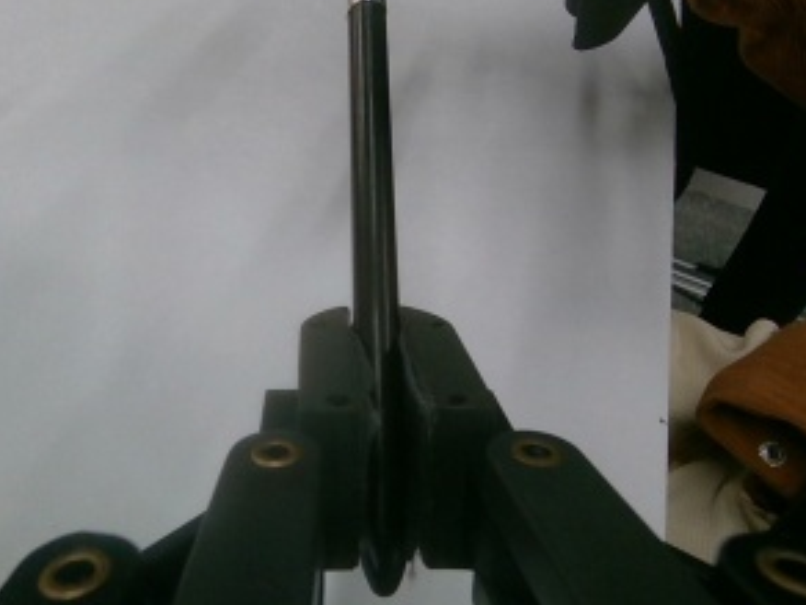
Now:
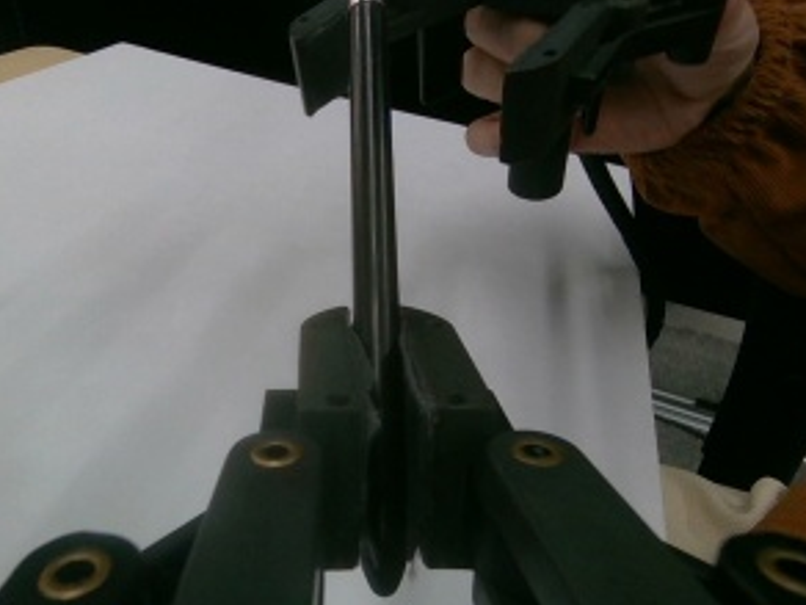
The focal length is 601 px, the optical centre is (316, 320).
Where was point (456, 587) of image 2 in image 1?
hidden
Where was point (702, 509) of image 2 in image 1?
[697, 348]
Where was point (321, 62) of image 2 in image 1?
moved
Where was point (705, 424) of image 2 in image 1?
[703, 288]
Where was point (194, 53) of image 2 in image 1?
out of view
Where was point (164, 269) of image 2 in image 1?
[172, 81]
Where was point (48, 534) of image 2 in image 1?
[71, 330]
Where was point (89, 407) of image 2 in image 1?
[103, 215]
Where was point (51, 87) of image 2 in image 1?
out of view
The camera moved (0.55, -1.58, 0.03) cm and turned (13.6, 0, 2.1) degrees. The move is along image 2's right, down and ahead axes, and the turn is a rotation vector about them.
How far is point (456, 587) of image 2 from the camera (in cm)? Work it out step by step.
Match in image 1: hidden, so can't triangulate
Estimated depth ≈ 19.4 cm
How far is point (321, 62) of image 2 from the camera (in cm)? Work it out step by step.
Match in image 1: it moved, so can't triangulate
Estimated depth ≈ 17.1 cm
